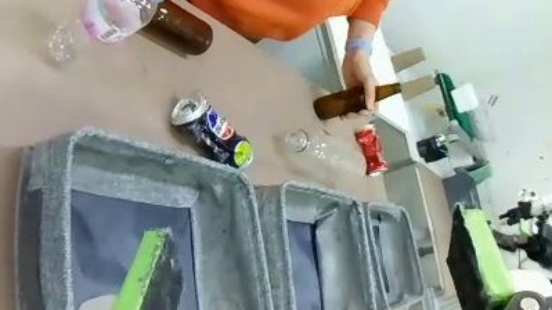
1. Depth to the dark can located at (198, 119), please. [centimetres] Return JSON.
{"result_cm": 64.6}
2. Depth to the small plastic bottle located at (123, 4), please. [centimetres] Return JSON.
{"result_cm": 47.3}
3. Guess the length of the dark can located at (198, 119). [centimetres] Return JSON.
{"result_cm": 12.8}
